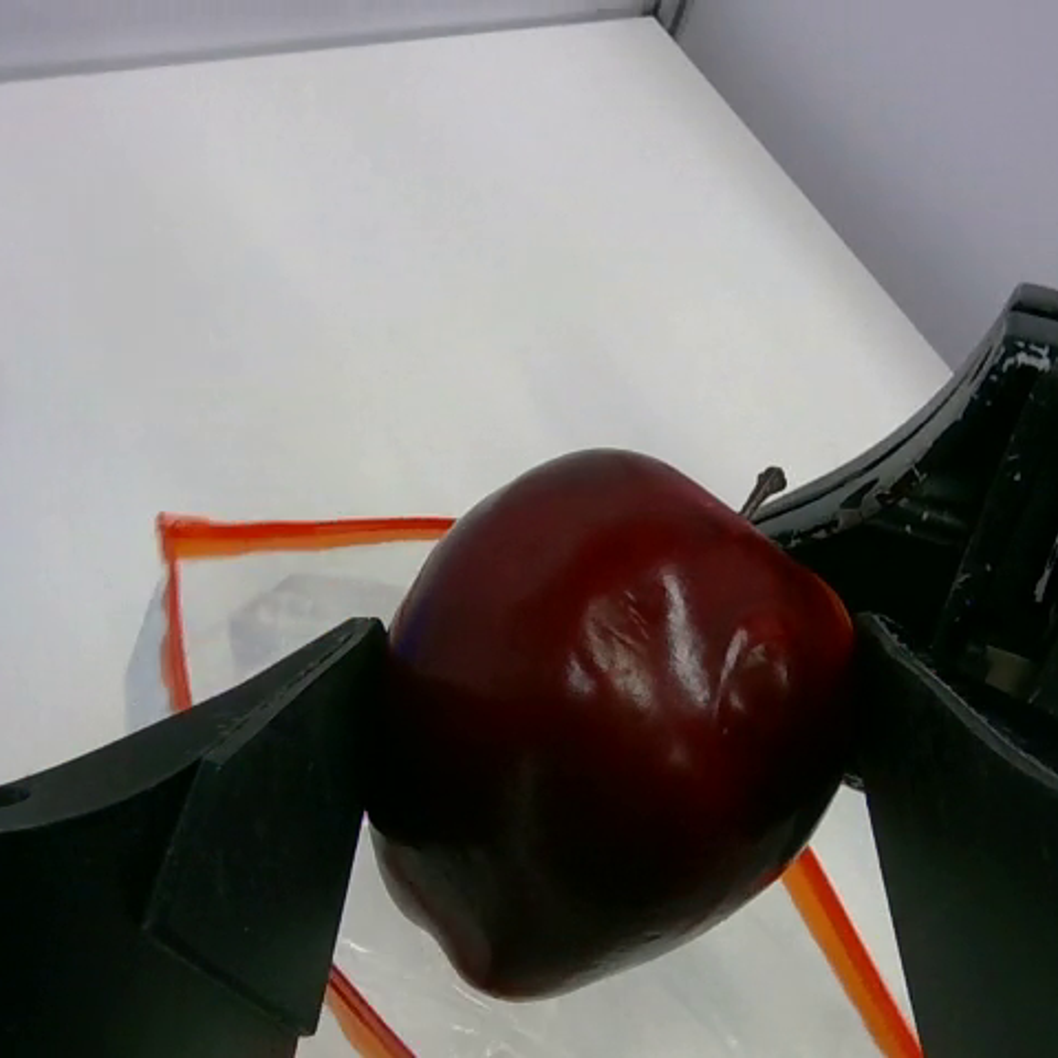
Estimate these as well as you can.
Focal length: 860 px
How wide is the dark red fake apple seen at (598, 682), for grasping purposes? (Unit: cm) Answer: Roughly 6.6 cm.
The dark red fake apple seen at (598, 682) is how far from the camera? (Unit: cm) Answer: Roughly 10.6 cm.
